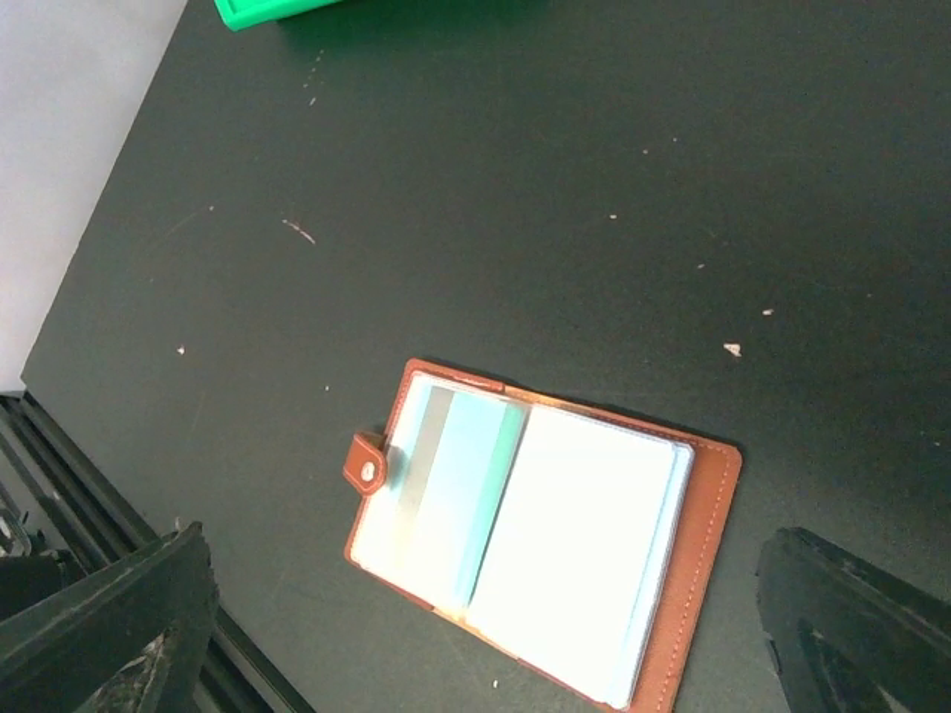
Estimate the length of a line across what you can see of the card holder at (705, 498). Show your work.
True span ≈ 15.3 cm
Edges: (355, 488), (705, 588)
Span in pixels = sqrt((705 - 355)^2 + (588 - 488)^2) = 364 px
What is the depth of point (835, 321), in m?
0.20
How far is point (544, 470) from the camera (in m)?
0.24
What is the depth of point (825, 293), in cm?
20.4
